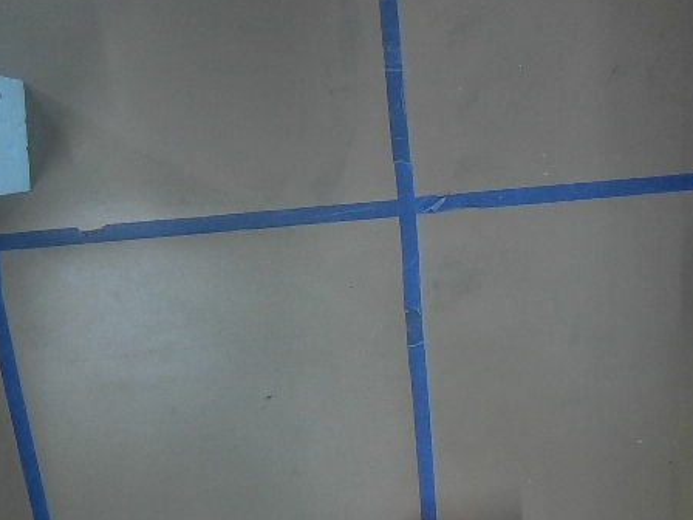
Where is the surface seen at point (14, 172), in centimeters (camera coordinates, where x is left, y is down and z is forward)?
(17.8, -4.7, 40.3)

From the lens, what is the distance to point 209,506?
17.90 inches

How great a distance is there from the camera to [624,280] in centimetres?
42.0

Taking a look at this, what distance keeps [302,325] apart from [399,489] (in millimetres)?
124

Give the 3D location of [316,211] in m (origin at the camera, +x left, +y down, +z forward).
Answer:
(0.017, -0.028, 0.419)

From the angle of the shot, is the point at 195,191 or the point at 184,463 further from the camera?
the point at 184,463

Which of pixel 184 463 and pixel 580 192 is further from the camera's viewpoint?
pixel 184 463

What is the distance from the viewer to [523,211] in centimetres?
41.5

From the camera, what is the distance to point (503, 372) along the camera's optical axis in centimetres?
43.3

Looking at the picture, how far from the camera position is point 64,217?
42.5cm

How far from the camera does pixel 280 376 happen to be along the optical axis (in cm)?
43.8

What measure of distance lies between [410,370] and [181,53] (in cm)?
22.3

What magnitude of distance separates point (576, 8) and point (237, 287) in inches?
9.71

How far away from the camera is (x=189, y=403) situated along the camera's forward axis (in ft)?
1.452

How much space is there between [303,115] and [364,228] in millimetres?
72

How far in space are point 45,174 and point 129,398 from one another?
0.456ft

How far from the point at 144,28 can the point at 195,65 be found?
32 mm

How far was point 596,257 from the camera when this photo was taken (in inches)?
16.47

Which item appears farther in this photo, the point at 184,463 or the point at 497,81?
the point at 184,463

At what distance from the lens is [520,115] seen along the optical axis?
40.5 centimetres

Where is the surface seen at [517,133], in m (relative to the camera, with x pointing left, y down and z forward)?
(-0.097, -0.072, 0.407)
